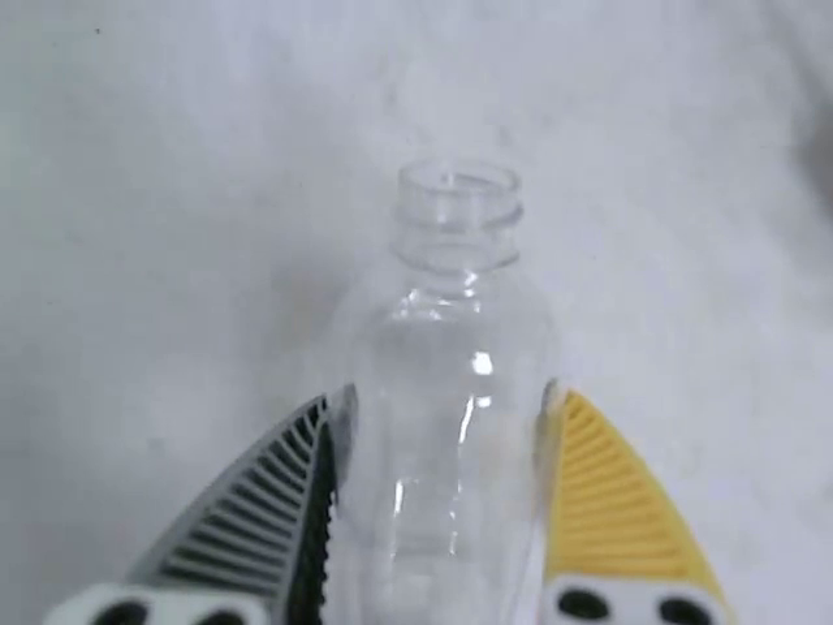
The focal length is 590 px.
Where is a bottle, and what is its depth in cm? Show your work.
Position in the image: (444, 350)
Edges: (358, 392), (540, 392)
Size in pixels = 540 - 358 = 182 px
Actual size ≈ 4.4 cm
Depth = focal length × actual size / size in pixels = 590 × 4.4 / 182 = 14.3 cm
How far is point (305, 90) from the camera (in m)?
0.134
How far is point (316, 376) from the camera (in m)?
0.148
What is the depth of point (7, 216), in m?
0.146
